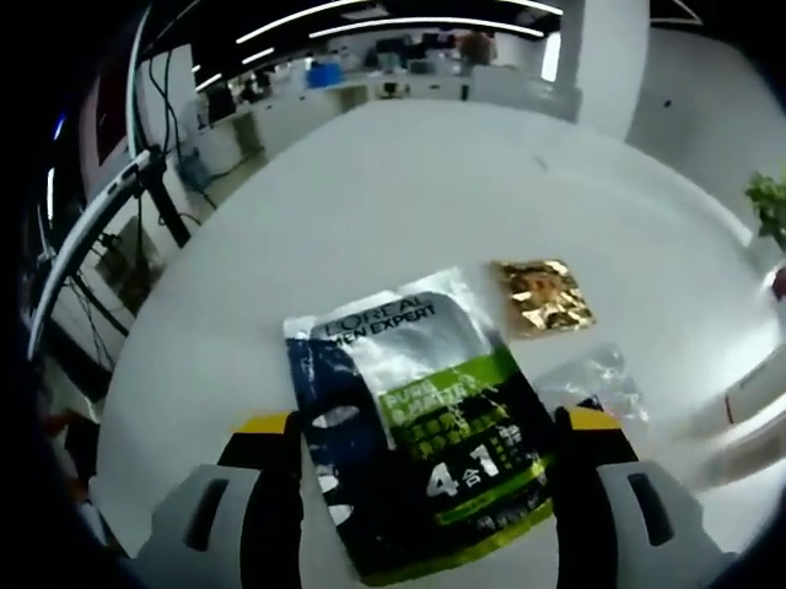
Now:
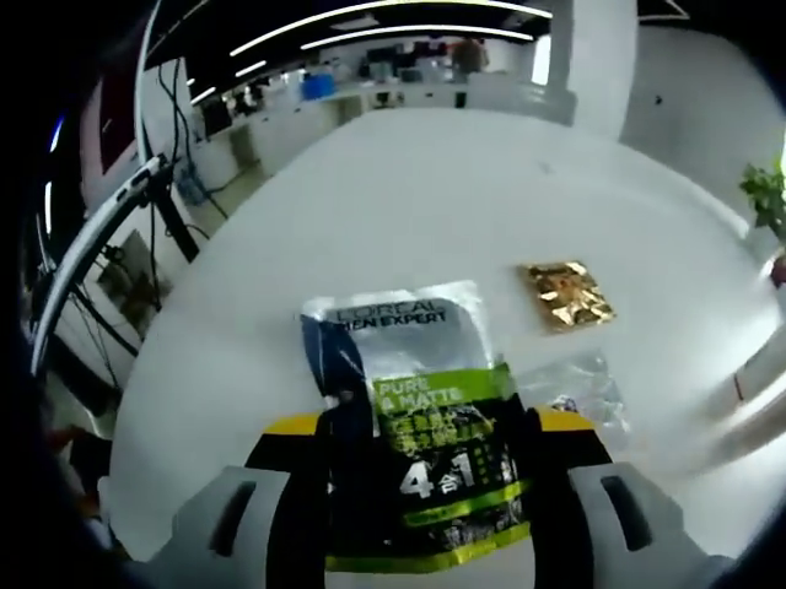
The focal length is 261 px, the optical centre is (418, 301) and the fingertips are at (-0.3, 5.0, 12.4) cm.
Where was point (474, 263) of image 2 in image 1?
[462, 257]
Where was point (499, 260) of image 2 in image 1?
[482, 256]
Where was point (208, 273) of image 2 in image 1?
[192, 268]
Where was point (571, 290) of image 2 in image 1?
[548, 291]
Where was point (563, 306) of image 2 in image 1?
[535, 308]
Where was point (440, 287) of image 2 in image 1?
[423, 281]
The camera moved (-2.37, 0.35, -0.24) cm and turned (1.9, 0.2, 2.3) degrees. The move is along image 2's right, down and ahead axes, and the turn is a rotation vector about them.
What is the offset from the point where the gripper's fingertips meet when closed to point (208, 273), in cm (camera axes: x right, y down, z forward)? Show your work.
Match in image 1: (192, 268)
Lens distortion: too large to triangulate
Depth ≈ 20.4 cm
Right of the camera ≈ -21.8 cm
Down from the camera ≈ -3.0 cm
Offset = (right, down, depth) − fingertips = (-21.8, -3.0, 20.4) − (-0.3, 5.0, 12.4) = (-21.5, -8.0, 8.0) cm
Between the fingers? no
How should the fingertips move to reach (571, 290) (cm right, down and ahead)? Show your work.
Match in image 1: (548, 291)
Lens distortion: too large to triangulate
Depth ≈ 17.2 cm
Right of the camera ≈ 11.5 cm
Down from the camera ≈ -0.9 cm
Offset = (right, down, depth) − fingertips = (11.5, -0.9, 17.2) − (-0.3, 5.0, 12.4) = (11.8, -5.9, 4.8) cm
Between the fingers? no
